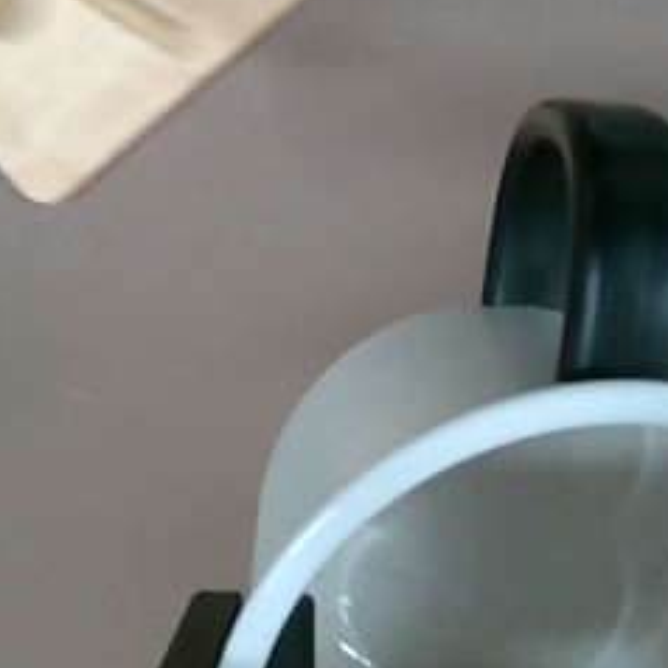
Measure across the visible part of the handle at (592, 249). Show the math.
True span ≈ 3.3 cm
Edge pixels: (592, 105), (592, 377)
Span in the image = 377 − 105 = 272 px
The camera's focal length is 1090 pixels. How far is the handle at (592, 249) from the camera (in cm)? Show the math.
Distance from the camera = focal length × true span ÷ span in the image = 1090 × 3.3 ÷ 272 = 13.2 cm
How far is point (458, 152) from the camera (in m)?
0.476
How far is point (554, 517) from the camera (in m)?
0.205
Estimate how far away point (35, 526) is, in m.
0.517
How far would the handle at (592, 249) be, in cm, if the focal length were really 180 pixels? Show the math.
Distance from the camera = focal length × true span ÷ span in the image = 180 × 3.3 ÷ 272 = 2.2 cm
